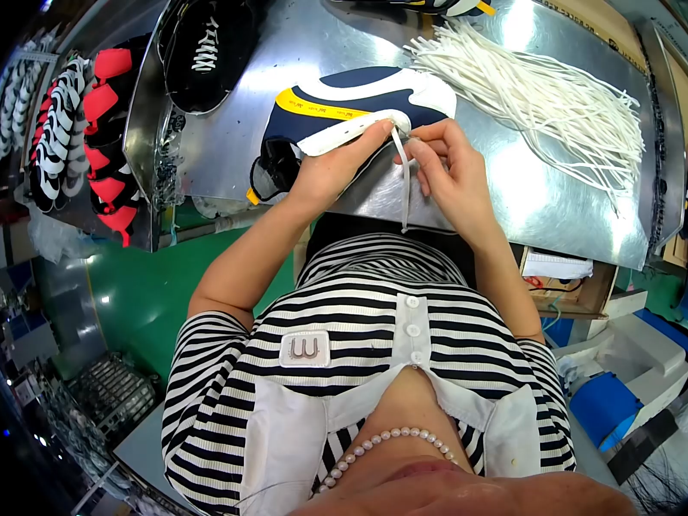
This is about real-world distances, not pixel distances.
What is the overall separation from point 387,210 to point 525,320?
0.252 metres

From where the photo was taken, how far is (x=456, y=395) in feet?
0.535

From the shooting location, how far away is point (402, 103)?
0.750 ft

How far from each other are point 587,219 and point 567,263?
0.165 m

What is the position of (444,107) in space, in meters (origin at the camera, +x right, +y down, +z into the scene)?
(0.105, -0.162, 0.236)

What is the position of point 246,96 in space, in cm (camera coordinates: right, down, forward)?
(-17.2, -26.9, 36.6)

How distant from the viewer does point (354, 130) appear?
231 mm

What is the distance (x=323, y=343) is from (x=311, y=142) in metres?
0.174

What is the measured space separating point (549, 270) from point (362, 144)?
1.600 feet

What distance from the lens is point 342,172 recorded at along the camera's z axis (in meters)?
0.244

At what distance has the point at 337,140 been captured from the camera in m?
0.231

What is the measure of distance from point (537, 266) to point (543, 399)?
37.7 cm

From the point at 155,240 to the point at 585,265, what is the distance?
965 millimetres

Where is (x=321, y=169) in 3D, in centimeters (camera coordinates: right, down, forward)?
(-2.2, -8.3, 23.8)

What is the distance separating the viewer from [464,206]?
0.220m

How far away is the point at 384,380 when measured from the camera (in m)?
0.173

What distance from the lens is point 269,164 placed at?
0.272m

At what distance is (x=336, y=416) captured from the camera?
6.21 inches
